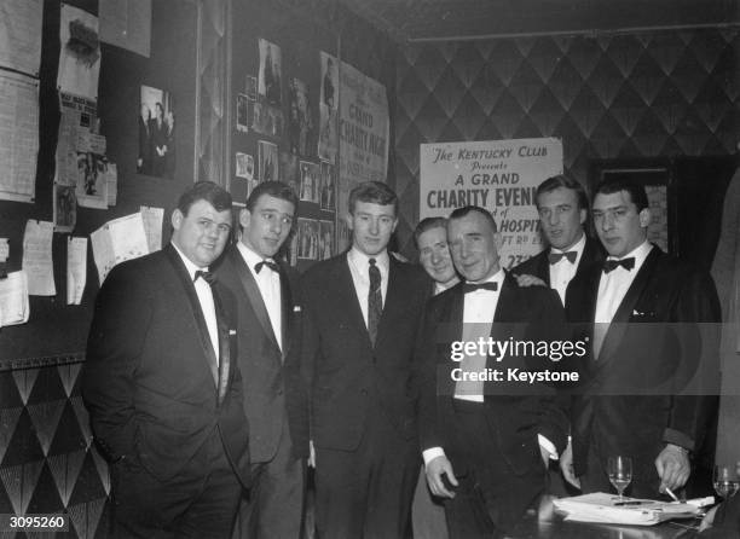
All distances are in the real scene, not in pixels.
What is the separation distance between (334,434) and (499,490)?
2.08 feet

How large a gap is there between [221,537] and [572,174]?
10.3ft

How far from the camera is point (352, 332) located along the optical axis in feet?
9.87

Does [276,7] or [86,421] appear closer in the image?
[86,421]

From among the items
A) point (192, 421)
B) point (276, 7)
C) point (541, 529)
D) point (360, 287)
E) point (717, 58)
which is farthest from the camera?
point (717, 58)

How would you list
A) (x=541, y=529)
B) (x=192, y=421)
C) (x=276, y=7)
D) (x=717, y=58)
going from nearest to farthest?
(x=541, y=529) < (x=192, y=421) < (x=276, y=7) < (x=717, y=58)

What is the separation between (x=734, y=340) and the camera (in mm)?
2906

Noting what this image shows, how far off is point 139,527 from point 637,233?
1.95 meters

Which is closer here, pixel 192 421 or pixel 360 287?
pixel 192 421

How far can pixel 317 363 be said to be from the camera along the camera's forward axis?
303 centimetres

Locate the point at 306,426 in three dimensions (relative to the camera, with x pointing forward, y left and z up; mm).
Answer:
(2984, 234, -577)

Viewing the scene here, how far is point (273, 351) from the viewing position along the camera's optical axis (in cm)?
291

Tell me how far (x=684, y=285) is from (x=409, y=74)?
2.82 meters

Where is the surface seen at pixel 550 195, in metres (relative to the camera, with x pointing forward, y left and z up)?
(3.52, -0.79, 0.32)

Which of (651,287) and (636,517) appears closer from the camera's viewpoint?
(636,517)

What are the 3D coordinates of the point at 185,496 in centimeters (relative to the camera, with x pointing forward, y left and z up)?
(251, 57, -70)

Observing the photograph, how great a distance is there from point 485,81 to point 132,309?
3.19 metres

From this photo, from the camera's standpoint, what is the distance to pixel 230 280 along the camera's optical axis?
2875 millimetres

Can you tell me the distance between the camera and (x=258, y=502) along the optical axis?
2.95 meters

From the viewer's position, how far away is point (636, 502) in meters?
2.08

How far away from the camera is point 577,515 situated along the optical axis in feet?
6.57

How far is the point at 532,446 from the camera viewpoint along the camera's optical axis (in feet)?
9.09

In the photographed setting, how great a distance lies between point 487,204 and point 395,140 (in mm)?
732
